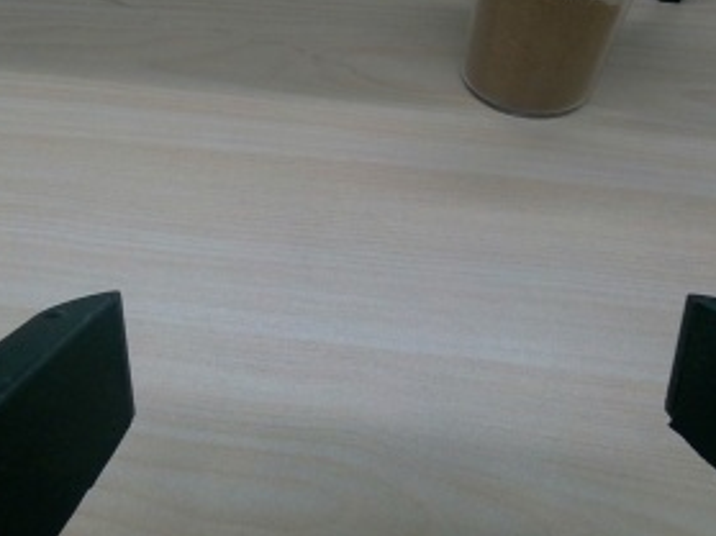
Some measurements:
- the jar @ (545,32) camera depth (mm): 220
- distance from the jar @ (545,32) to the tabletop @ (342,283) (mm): 129
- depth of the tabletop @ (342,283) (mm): 189
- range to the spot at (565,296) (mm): 188
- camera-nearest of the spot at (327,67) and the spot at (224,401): spot at (224,401)
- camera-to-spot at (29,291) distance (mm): 182
